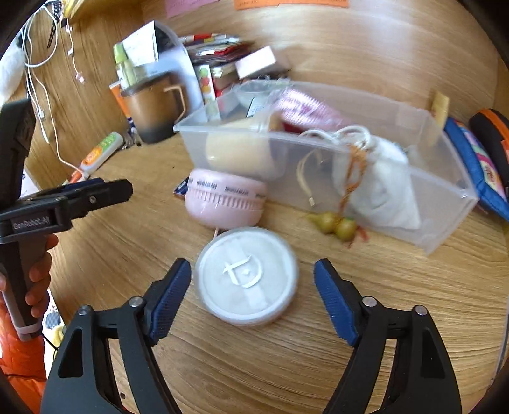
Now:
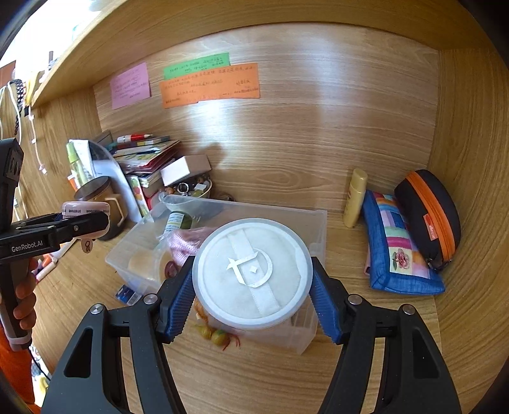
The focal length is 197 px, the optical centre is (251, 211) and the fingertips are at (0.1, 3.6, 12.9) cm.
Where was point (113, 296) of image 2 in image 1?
[170, 193]
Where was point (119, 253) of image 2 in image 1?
[194, 124]
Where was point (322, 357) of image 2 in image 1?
[443, 261]
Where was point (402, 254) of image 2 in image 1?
[489, 169]
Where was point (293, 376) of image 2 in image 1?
[426, 283]
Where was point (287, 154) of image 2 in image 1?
[373, 64]
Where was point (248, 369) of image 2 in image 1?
[381, 273]
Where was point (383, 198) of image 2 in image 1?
[462, 124]
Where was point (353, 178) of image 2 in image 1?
[437, 98]
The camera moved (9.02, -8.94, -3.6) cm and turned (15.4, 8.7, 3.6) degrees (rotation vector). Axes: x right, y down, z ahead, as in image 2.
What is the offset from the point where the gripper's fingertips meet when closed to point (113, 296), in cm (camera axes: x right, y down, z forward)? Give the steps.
In image 1: (170, 193)
Lens distortion: too large to triangulate
Depth: about 22.9 cm
Right of the camera: about -21.4 cm
Down from the camera: about 13.1 cm
Offset = (right, down, depth) - fingertips = (-21.4, 13.1, 22.9) - (0.1, 3.6, 12.9) = (-21.5, 9.5, 10.0) cm
Between the fingers? no
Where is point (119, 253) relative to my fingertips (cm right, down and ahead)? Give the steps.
In image 1: (194, 124)
Lens distortion: too large to triangulate
Depth: about 21.9 cm
Right of the camera: about -18.0 cm
Down from the camera: about 5.7 cm
Offset = (right, down, depth) - fingertips = (-18.0, 5.7, 21.9) - (0.1, 3.6, 12.9) = (-18.1, 2.1, 9.0) cm
Between the fingers? no
